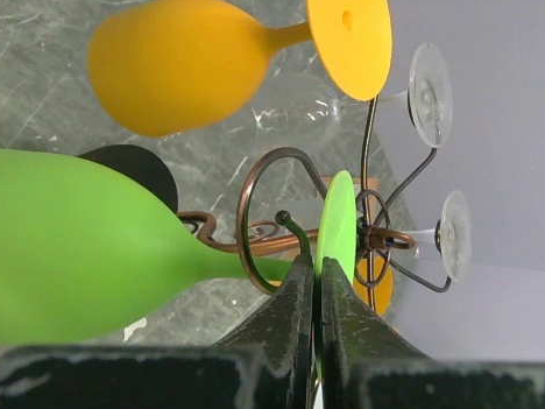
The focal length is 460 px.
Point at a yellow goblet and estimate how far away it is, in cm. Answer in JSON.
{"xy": [176, 63], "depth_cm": 25.1}
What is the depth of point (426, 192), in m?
1.027
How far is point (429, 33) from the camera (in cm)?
72.6
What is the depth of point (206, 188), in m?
0.575
